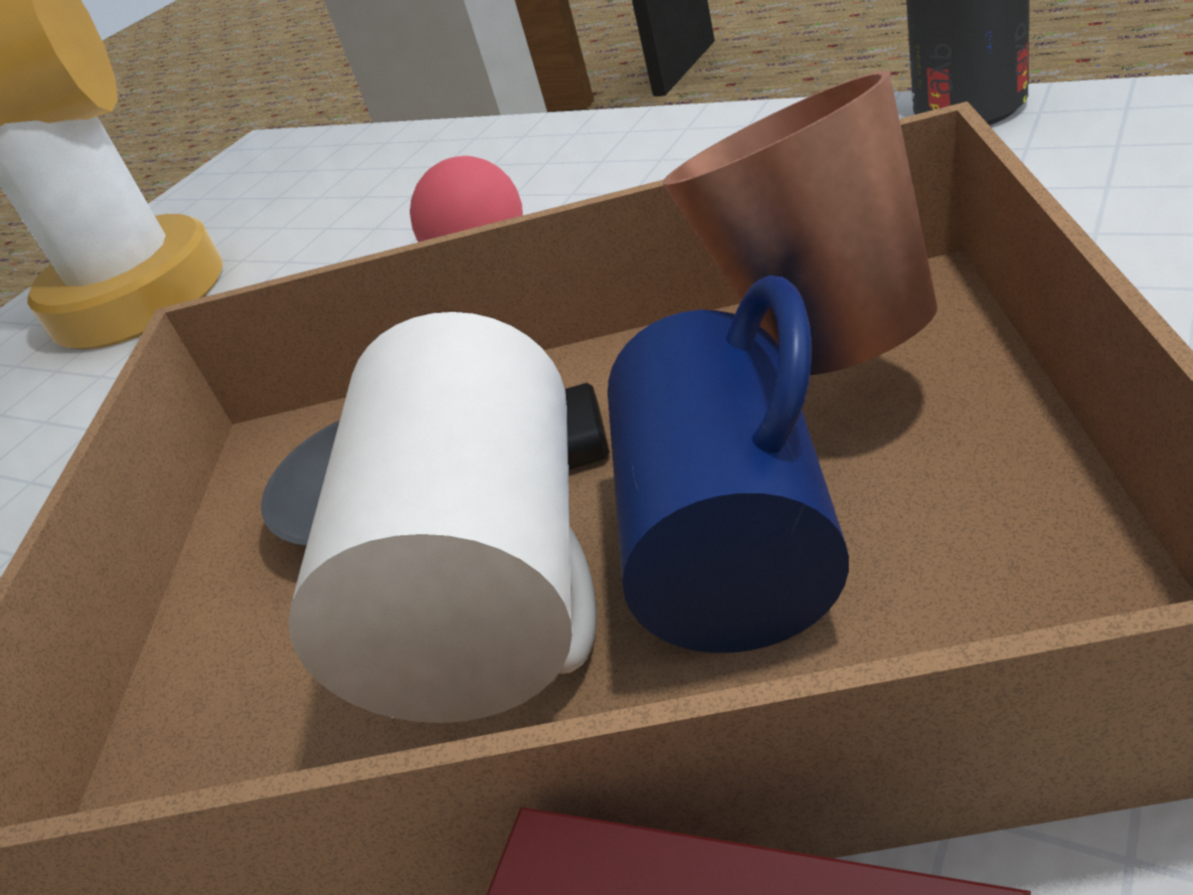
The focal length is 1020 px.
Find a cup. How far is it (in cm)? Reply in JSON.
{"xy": [819, 218], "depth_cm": 35.3}
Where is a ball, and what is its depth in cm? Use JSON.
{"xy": [461, 197], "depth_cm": 57.4}
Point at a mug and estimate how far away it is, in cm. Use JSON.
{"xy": [445, 529], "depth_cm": 26.9}
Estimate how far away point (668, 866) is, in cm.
23.6
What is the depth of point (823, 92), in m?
0.407
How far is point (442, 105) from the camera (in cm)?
169.7
